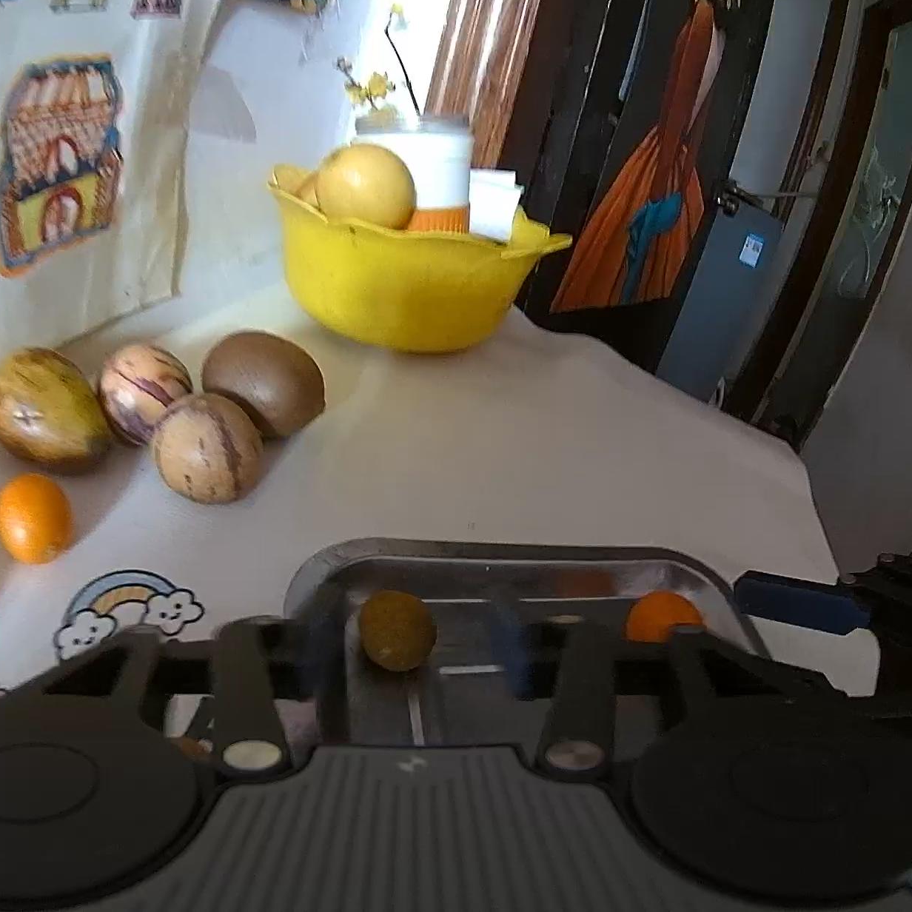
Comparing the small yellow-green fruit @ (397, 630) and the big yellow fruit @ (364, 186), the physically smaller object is the small yellow-green fruit.
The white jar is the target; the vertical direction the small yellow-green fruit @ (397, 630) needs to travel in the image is up.
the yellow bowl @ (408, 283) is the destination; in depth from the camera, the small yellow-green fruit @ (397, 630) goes farther
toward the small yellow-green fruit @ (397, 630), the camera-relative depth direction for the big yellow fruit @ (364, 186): closer
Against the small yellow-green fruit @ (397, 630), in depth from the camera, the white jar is farther.
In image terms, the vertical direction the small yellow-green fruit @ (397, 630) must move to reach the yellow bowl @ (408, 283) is up.
